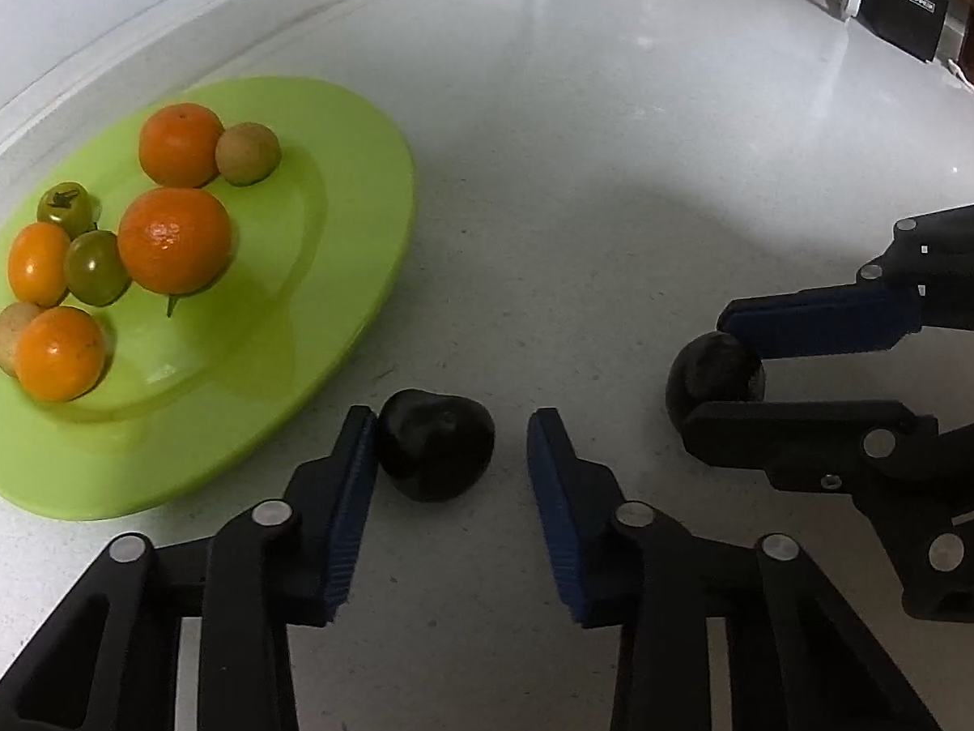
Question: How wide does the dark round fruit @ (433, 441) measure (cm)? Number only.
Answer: 2.6

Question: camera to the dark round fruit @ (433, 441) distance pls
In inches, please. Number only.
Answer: 4.1

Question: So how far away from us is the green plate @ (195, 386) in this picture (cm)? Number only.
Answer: 13.0

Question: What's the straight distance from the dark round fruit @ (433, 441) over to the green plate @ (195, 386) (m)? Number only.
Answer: 0.075

